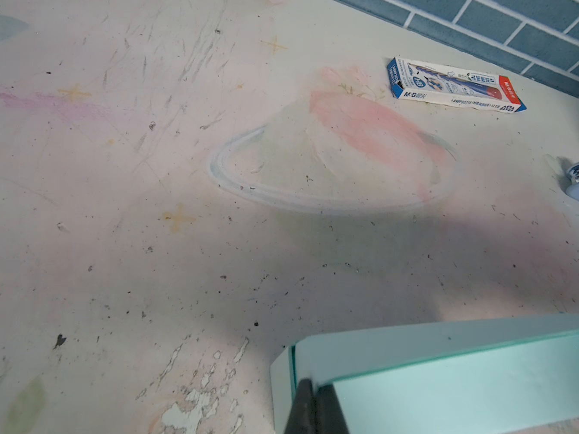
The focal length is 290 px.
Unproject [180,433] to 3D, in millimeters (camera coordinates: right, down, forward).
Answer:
(-67, 126, 185)

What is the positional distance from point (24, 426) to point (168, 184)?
16.2cm

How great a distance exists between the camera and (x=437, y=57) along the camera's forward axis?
39.9 centimetres

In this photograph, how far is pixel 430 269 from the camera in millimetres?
263

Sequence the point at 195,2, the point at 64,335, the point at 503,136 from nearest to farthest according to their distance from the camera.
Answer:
the point at 64,335 → the point at 195,2 → the point at 503,136

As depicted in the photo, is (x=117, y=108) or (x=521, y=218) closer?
(x=117, y=108)

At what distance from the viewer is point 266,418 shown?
7.68 inches

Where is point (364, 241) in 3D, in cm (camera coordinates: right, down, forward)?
(6.9, 2.2, 26.1)

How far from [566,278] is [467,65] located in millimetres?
295

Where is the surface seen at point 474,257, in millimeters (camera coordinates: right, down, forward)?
(188, 39, 279)

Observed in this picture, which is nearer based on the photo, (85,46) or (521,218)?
(85,46)

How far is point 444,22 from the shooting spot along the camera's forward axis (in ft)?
1.402

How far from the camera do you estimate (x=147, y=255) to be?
0.223m

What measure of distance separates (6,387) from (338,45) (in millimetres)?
410

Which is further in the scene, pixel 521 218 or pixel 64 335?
pixel 521 218

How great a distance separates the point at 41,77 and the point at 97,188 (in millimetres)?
112

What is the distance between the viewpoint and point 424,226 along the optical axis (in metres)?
0.281

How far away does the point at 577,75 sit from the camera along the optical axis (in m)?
0.451

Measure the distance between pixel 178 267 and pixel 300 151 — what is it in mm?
147

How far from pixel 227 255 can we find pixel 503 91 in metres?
0.410

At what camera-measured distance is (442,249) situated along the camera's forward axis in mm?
275

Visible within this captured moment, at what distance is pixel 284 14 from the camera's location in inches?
14.31

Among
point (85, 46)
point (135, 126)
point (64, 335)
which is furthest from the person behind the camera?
point (85, 46)
